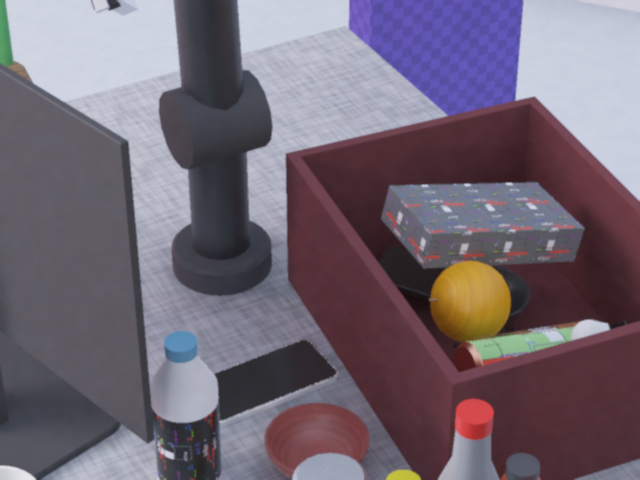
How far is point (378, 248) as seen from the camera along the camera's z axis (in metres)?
1.836

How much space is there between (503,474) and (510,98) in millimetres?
2128

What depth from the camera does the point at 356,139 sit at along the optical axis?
1746mm

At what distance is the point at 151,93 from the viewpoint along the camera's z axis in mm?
2150

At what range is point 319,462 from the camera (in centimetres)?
141.8

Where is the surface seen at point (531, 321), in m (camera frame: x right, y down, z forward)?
(0.229, 0.088, 1.760)

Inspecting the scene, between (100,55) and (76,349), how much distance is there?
2.702 m

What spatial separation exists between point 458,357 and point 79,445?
1.257ft

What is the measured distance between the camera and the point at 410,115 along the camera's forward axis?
6.902 feet

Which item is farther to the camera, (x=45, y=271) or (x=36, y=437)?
(x=36, y=437)

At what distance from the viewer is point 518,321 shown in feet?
5.775

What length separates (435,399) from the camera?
147.6 centimetres

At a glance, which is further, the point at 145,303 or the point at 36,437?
the point at 145,303

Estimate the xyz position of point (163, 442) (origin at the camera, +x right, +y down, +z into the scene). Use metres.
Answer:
(-0.145, 0.188, 1.509)

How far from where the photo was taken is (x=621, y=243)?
1683 mm

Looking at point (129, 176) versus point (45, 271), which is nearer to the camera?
point (129, 176)

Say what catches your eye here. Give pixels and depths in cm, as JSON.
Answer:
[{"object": "bottle", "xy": [185, 413], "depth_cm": 147.8}, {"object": "phone", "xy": [271, 380], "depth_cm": 167.6}]

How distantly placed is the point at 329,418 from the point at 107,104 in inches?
27.06
